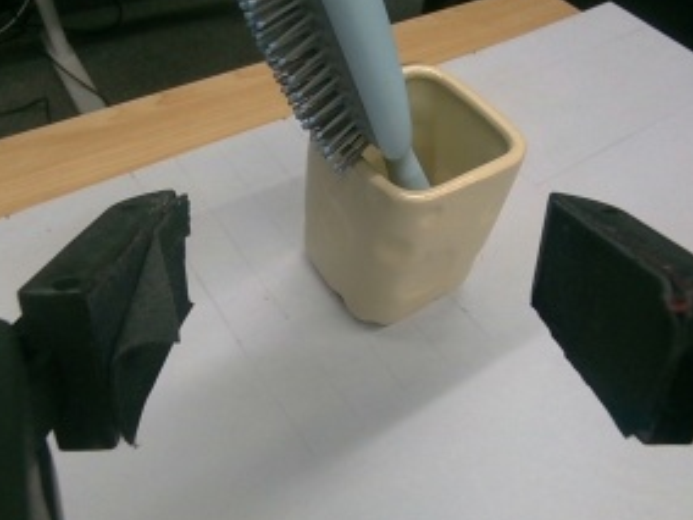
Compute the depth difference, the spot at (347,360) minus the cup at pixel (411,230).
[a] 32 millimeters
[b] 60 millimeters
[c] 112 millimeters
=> b
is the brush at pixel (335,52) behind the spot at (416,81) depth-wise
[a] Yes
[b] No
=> b
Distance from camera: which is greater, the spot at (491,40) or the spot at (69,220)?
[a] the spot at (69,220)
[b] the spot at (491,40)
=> b
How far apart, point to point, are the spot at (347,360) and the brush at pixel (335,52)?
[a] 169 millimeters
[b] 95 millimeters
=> a
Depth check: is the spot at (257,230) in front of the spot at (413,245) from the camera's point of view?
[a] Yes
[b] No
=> b
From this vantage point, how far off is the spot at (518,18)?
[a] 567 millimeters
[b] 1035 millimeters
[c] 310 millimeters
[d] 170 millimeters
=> a
